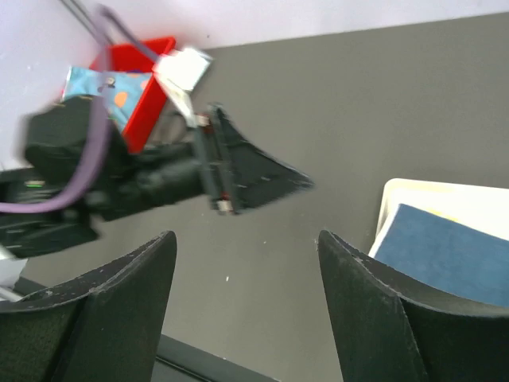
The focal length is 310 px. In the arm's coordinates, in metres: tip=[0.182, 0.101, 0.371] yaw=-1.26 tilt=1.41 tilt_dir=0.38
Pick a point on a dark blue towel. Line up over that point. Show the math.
Dark blue towel: pixel (460, 260)
Going straight down, the gripper lands at: (341, 328)
Gap right in the image ≈ 0.156 m
Gap up in the image ≈ 0.060 m
Image right, in the arm's axes = (cos(yaw), sin(yaw)) = (cos(-1.26), sin(-1.26)) = (0.306, -0.952)
Image up, in the arm's axes = (-sin(yaw), cos(yaw)) = (0.952, 0.306)
Move = gap right × image right + gap up × image up = 0.156 × (0.306, -0.952) + 0.060 × (0.952, 0.306) = (0.105, -0.130) m
Goal = tip + move = (0.182, 0.101) + (0.105, -0.130) = (0.287, -0.029) m
Distance to move = √(0.105² + (-0.130)²) = 0.167 m
Lined up to begin with (within 0.02 m)? 0.167 ≥ 0.02, so no
